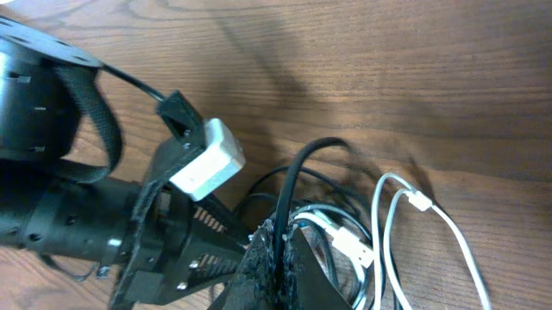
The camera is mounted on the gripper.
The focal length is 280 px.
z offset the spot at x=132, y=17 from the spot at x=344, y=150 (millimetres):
196
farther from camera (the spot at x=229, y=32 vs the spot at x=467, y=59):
spot at x=229, y=32
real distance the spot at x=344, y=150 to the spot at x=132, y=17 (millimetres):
414
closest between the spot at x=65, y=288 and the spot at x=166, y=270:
spot at x=166, y=270
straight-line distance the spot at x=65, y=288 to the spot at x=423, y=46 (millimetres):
499
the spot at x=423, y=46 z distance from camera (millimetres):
247
